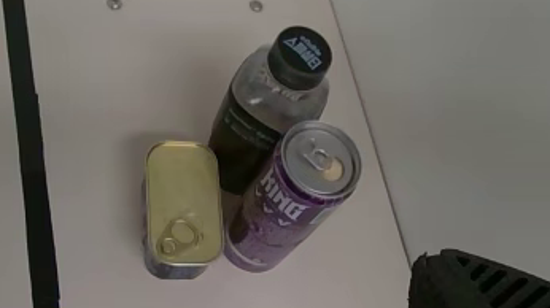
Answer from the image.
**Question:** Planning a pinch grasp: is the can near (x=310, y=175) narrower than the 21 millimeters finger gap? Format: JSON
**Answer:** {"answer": false}

